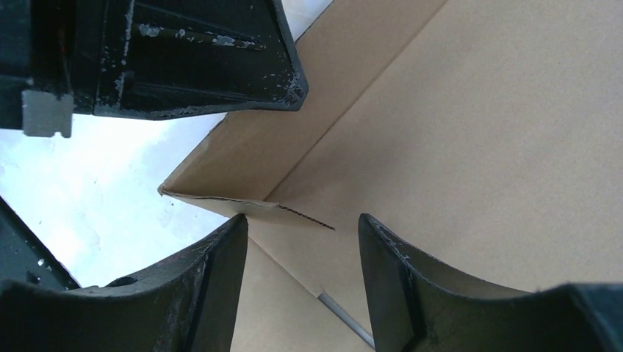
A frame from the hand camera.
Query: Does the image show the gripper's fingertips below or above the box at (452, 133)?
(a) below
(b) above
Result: a
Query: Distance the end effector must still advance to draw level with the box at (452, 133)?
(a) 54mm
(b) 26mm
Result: a
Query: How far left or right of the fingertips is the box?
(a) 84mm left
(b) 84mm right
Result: b
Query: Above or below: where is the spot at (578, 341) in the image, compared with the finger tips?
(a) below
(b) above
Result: a
